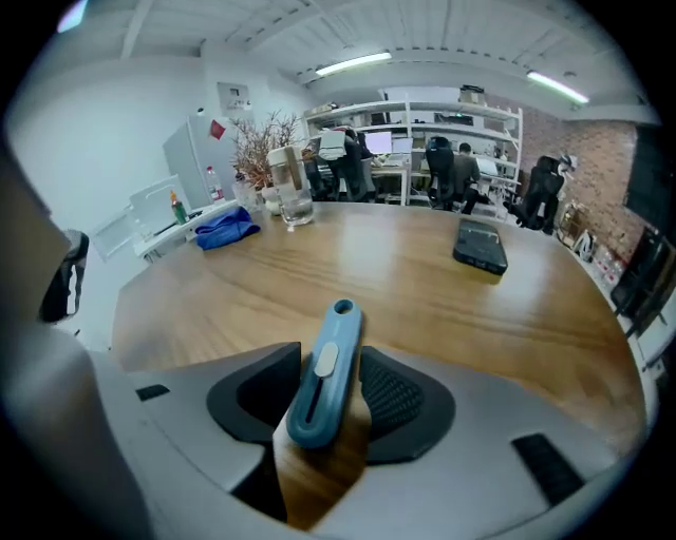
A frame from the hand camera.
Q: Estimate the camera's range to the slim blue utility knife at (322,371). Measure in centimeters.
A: 10 centimeters.
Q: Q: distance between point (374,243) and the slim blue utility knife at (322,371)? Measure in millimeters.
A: 184 millimeters.
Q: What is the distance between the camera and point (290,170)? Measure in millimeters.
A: 259 millimeters.
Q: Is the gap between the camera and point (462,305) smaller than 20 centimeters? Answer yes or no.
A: Yes.
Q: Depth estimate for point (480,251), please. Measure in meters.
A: 0.16 meters.
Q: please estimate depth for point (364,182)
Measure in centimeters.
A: 161 centimeters.
